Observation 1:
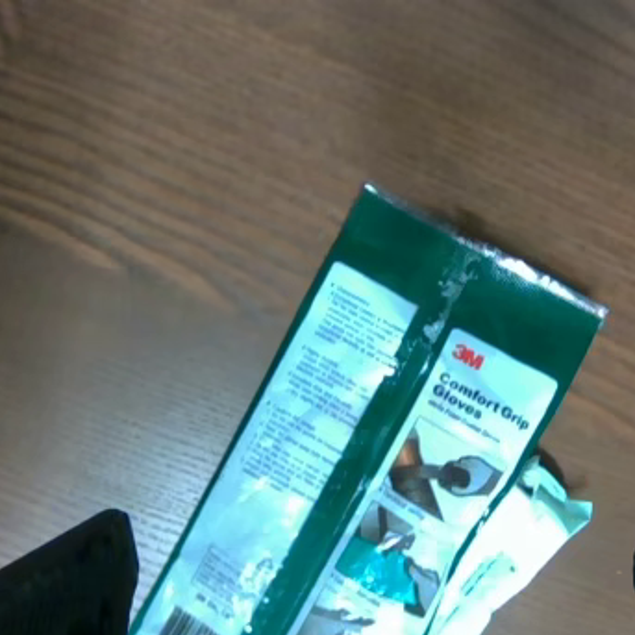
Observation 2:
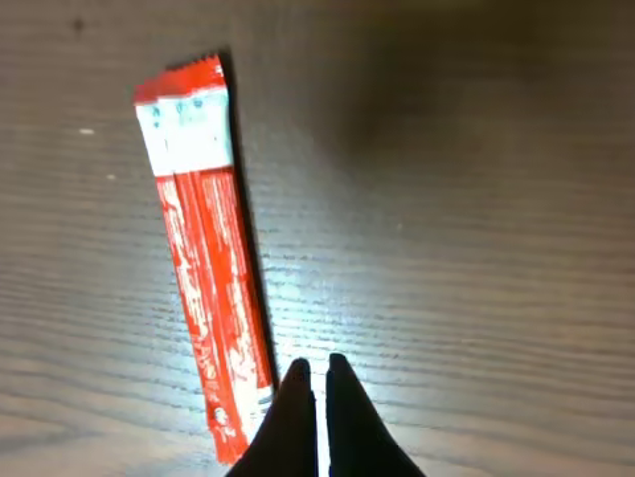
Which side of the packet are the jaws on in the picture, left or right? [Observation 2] right
